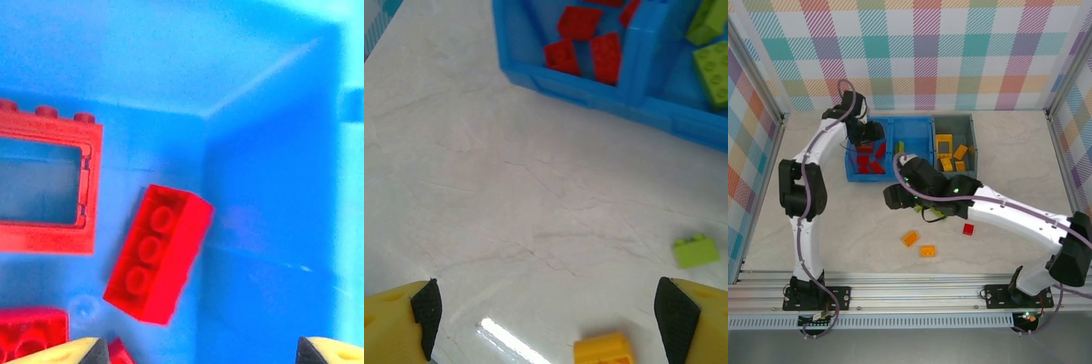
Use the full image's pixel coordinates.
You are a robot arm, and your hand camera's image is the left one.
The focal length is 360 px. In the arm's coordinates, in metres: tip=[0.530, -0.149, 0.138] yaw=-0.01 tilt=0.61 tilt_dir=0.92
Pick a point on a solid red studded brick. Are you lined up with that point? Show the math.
Solid red studded brick: pixel (157, 253)
Going straight down, the gripper lands at: (133, 299)
Gap right in the image ≈ 0.012 m
Gap up in the image ≈ 0.021 m
Image right, in the arm's axes = (cos(yaw), sin(yaw)) = (cos(-0.01), sin(-0.01)) = (1.000, -0.010)
Image up, in the arm's axes = (-sin(yaw), cos(yaw)) = (0.010, 1.000)
Move = gap right × image right + gap up × image up = 0.012 × (1.000, -0.010) + 0.021 × (0.010, 1.000) = (0.012, 0.021) m
New position = tip + move = (0.530, -0.149) + (0.012, 0.021) = (0.542, -0.128) m
Distance to move = √(0.012² + 0.021²) = 0.024 m
Lined up (within 0.02 m)? 0.024 ≥ 0.02, so no
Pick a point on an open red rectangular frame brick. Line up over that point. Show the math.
Open red rectangular frame brick: pixel (13, 188)
Going straight down, the gripper lands at: (133, 299)
Gap right in the image ≈ -0.054 m
Gap up in the image ≈ 0.053 m
Image right, in the arm's axes = (cos(yaw), sin(yaw)) = (cos(-0.01), sin(-0.01)) = (1.000, -0.010)
Image up, in the arm's axes = (-sin(yaw), cos(yaw)) = (0.010, 1.000)
Move = gap right × image right + gap up × image up = -0.054 × (1.000, -0.010) + 0.053 × (0.010, 1.000) = (-0.053, 0.054) m
New position = tip + move = (0.530, -0.149) + (-0.053, 0.054) = (0.477, -0.095) m
Distance to move = √((-0.053)² + 0.054²) = 0.076 m
Lined up before moving (within 0.02 m)? 0.076 ≥ 0.02, so no
